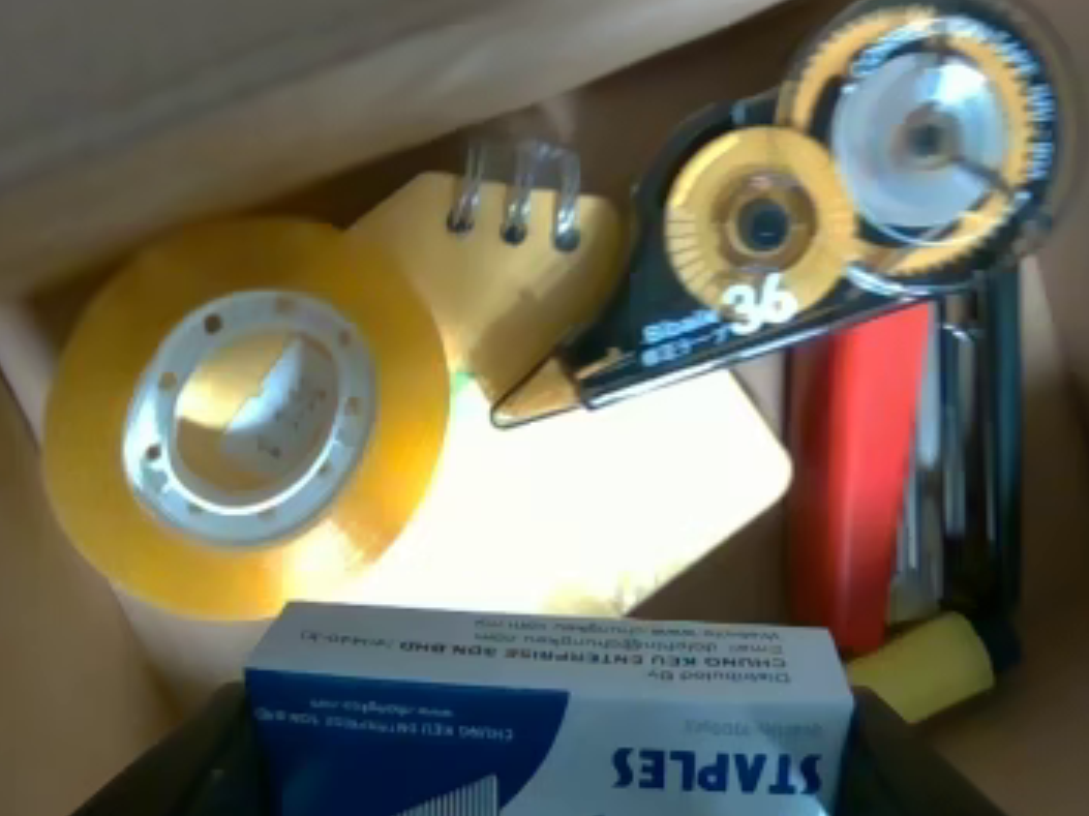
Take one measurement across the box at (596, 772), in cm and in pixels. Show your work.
True size ≈ 4.7 cm
Edge pixels: (268, 772), (836, 772)
Size in the image = 836 - 268 = 568 px
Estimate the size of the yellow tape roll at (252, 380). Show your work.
True size ≈ 5.4 cm
Edge pixels: (48, 418), (445, 418)
Size in the image = 445 - 48 = 397 px
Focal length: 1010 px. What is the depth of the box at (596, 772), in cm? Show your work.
Distance = focal length · true size / size in the image = 1010 · 4.7 / 568 = 8.4 cm
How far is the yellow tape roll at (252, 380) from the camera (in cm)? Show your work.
Distance = focal length · true size / size in the image = 1010 · 5.4 / 397 = 13.7 cm
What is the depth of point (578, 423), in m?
0.162
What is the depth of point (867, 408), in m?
0.166
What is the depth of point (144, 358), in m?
0.137
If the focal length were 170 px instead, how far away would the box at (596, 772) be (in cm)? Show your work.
Distance = focal length · true size / size in the image = 170 · 4.7 / 568 = 1.4 cm
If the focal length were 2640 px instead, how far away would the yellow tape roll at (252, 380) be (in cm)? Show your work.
Distance = focal length · true size / size in the image = 2640 · 5.4 / 397 = 35.9 cm
